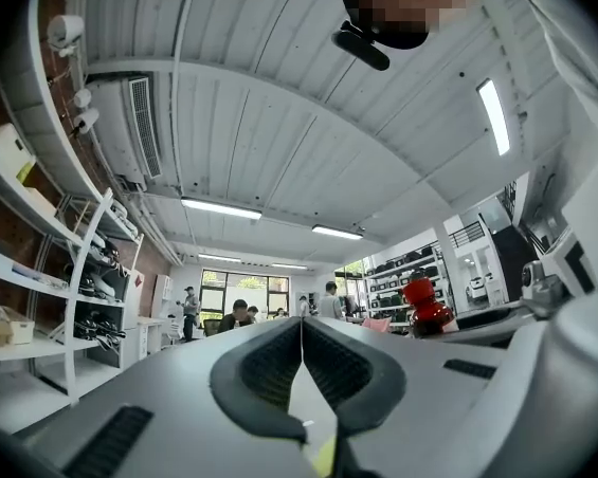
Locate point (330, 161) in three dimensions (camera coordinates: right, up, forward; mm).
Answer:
(411, 1012, 1941)

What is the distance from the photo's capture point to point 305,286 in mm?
5389

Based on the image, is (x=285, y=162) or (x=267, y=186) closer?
(x=285, y=162)

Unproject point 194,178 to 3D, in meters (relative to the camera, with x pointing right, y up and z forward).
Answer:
(-1.539, 0.899, 2.032)

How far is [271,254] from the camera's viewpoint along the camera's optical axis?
4.39 metres

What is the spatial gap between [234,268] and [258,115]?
174.70 inches

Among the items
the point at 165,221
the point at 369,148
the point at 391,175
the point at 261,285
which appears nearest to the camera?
the point at 369,148

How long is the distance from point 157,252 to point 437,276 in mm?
6294

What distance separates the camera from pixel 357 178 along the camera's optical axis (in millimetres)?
2202

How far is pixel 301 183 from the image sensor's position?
2.30 meters

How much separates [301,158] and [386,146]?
1.04 meters

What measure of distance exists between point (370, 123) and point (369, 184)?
40.19 inches

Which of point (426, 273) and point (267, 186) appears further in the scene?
point (426, 273)

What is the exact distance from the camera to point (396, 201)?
264.2 cm

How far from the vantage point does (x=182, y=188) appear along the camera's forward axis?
1822mm

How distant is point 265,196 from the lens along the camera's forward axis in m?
2.53

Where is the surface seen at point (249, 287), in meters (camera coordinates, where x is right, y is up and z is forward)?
(-1.557, -1.510, 4.779)

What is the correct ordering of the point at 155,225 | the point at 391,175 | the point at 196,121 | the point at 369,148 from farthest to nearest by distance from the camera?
the point at 155,225 > the point at 391,175 > the point at 369,148 > the point at 196,121

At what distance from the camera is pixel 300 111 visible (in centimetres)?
136.0

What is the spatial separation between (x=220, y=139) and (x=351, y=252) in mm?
4459

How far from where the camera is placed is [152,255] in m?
3.11

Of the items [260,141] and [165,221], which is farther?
[165,221]

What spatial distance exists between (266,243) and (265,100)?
3.26m
